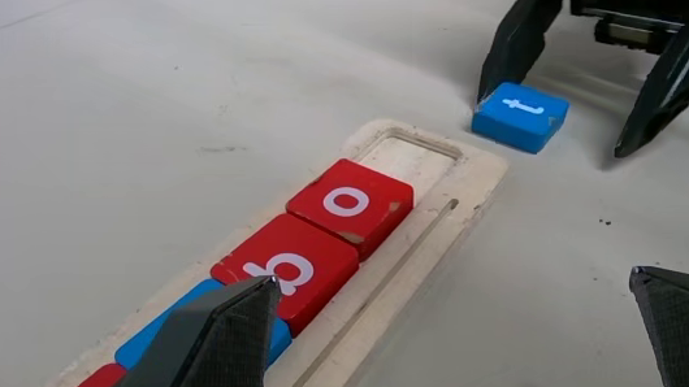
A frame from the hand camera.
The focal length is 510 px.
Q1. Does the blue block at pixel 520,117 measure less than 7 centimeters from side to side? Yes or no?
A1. Yes.

